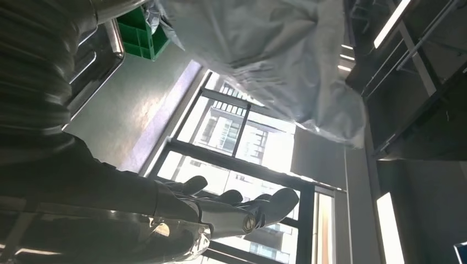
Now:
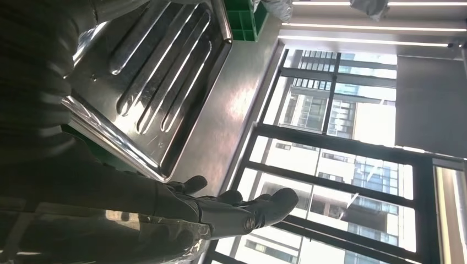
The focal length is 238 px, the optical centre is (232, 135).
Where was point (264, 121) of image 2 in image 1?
[178, 138]
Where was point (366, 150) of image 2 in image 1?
[269, 176]
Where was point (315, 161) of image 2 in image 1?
[224, 181]
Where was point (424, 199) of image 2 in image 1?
[305, 220]
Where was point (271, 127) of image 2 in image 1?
[185, 145]
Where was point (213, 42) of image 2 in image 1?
[98, 52]
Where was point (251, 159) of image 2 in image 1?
[159, 174]
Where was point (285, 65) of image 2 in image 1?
[207, 86]
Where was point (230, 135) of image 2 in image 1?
[122, 147]
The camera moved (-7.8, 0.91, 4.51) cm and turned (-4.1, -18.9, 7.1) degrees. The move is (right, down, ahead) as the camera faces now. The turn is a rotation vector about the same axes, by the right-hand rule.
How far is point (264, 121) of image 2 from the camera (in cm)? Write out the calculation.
In image 1: (178, 138)
Lens distortion: small
Corrected for the turn = (178, 138) rotated by (4.1, 18.9, -7.1) degrees = (257, 123)
Shift in x = 257 − 264 = -7 px, too small to triangulate
Depth ≈ 313.6 cm
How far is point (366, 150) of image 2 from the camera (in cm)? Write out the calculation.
In image 1: (269, 176)
Lens distortion: small
Corrected for the turn = (269, 176) rotated by (4.1, 18.9, -7.1) degrees = (361, 152)
Shift in x = 361 − 366 = -5 px, too small to triangulate
Depth ≈ 256.6 cm
